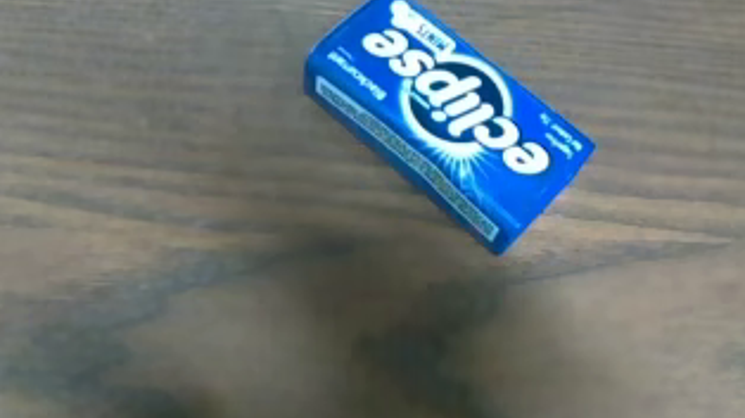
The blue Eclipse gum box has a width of 3.9 centimeters.
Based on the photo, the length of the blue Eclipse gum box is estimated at 7.7 centimeters.
